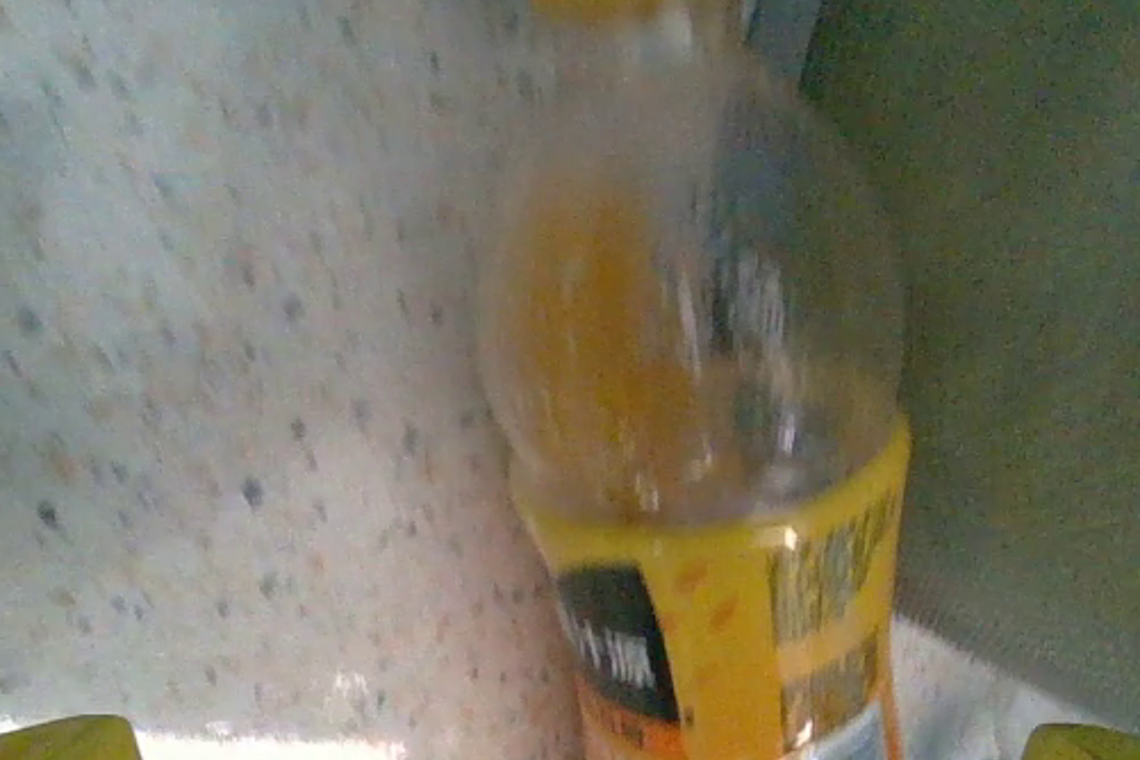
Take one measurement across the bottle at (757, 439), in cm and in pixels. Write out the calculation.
Actual span ~ 5.9 cm
Opposite edges: (509, 450), (907, 433)
Span in the image = sqrt((907 - 509)**2 + (450 - 433)**2) = 398 px
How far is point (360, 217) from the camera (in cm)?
13.6
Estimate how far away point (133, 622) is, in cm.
13.0
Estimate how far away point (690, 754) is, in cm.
13.6
